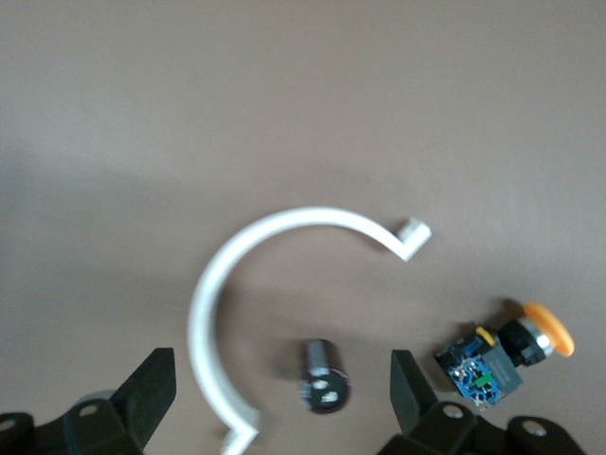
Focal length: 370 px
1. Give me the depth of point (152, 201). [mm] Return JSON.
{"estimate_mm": 246}
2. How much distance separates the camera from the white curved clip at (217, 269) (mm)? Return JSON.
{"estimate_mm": 226}
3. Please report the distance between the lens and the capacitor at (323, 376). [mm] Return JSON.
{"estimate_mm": 207}
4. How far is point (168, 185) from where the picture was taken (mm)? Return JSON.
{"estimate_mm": 245}
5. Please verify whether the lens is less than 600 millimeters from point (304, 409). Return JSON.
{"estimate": true}
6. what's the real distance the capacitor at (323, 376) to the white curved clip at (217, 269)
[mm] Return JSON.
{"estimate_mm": 89}
